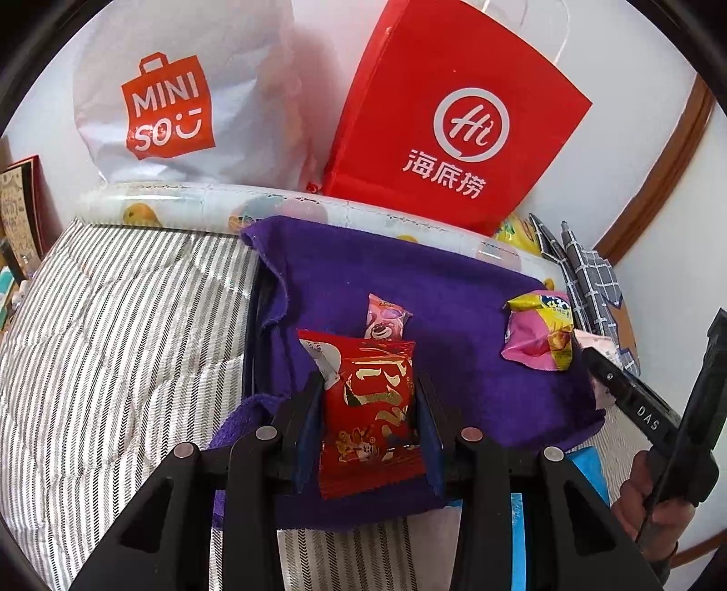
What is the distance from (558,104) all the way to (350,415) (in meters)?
0.34

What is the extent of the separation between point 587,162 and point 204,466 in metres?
0.64

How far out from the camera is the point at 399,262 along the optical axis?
0.829 ft

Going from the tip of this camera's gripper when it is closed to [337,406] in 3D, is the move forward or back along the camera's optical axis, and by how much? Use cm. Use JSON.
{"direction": "back", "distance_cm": 2.8}

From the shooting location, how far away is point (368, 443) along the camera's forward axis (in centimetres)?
10.1

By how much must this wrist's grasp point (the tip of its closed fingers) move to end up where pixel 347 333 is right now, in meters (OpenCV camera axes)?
(-0.016, -0.017, 0.070)

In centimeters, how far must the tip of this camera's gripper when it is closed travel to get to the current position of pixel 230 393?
8.7

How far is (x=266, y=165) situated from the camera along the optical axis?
214mm

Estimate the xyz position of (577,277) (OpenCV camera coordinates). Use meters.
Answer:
(0.329, -0.050, 0.352)

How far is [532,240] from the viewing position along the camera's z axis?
0.40 metres

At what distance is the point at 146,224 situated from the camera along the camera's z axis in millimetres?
179

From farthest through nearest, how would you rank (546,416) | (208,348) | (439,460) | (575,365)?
(575,365)
(546,416)
(208,348)
(439,460)

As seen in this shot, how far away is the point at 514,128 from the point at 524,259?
0.550 ft

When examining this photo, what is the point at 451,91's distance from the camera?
19.2cm

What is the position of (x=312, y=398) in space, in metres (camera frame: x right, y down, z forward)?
(-0.020, 0.031, 0.095)

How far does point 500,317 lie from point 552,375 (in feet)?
0.30

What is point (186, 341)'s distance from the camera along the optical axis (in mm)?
155

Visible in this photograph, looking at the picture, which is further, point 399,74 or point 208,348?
point 399,74

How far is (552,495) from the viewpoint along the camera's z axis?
0.05m

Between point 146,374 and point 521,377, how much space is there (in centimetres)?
30.8

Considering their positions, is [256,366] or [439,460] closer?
[439,460]

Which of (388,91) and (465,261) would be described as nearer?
(388,91)

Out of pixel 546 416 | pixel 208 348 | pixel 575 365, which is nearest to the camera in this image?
pixel 208 348

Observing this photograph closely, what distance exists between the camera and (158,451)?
0.354 feet

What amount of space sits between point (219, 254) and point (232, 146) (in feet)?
0.30

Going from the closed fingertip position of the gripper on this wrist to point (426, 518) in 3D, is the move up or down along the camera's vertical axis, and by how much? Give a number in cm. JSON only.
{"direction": "down", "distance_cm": 9.5}

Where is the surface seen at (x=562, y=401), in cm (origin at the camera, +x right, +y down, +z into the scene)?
(20.6, 9.8, 23.5)
